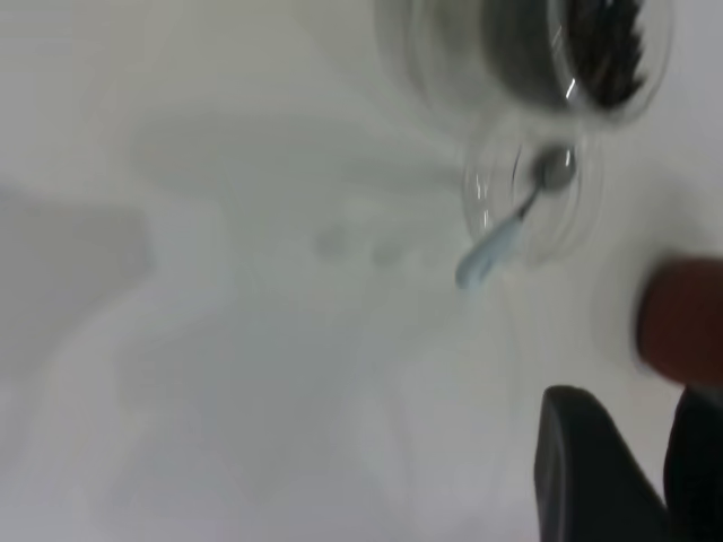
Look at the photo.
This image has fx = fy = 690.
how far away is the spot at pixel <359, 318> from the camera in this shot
11.8 in.

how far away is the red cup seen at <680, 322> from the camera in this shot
17.4 in.

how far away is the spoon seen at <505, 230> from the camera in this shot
14.2 in.

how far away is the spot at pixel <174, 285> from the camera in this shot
9.4 in.

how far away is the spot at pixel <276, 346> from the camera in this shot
10.7 in.

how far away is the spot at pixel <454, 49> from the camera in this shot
12.4 in.

